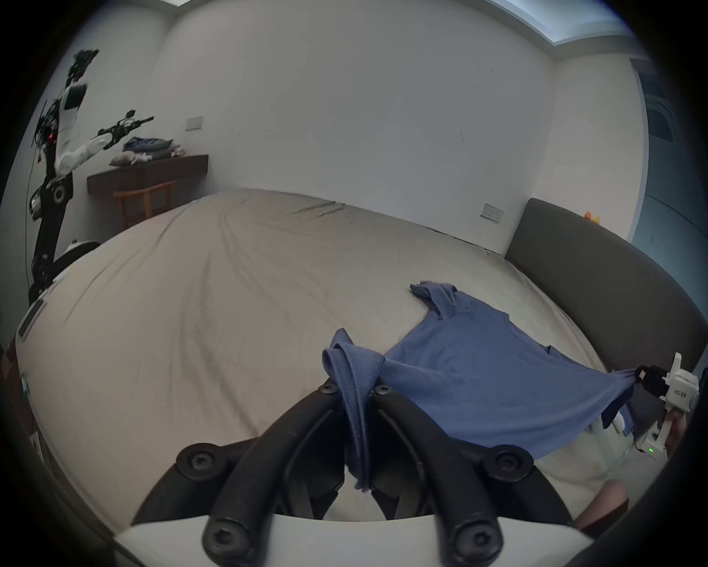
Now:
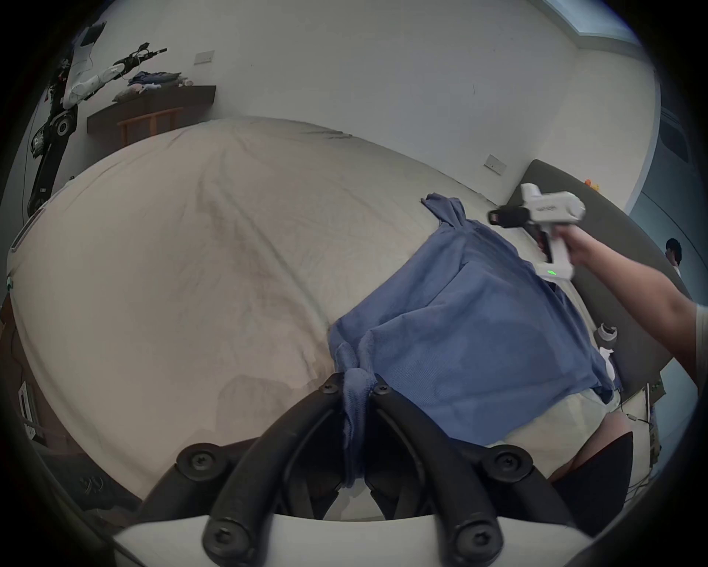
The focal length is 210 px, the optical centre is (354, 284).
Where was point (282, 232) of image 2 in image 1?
[259, 409]
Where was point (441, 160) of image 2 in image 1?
[436, 218]
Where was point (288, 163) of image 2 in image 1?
[269, 282]
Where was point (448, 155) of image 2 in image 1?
[443, 212]
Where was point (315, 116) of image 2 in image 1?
[306, 187]
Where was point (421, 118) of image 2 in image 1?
[411, 177]
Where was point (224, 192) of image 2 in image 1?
[203, 346]
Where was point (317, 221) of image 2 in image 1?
[291, 387]
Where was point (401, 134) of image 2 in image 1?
[394, 197]
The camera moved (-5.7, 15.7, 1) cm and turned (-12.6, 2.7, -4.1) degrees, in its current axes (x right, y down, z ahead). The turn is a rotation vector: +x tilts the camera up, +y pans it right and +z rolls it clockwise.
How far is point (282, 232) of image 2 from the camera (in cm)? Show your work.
In image 1: (259, 409)
Lens distortion: too large to triangulate
Depth by eye: about 22.8 cm
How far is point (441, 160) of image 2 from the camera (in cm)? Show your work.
In image 1: (436, 218)
Lens distortion: too large to triangulate
Depth by eye: about 114.0 cm
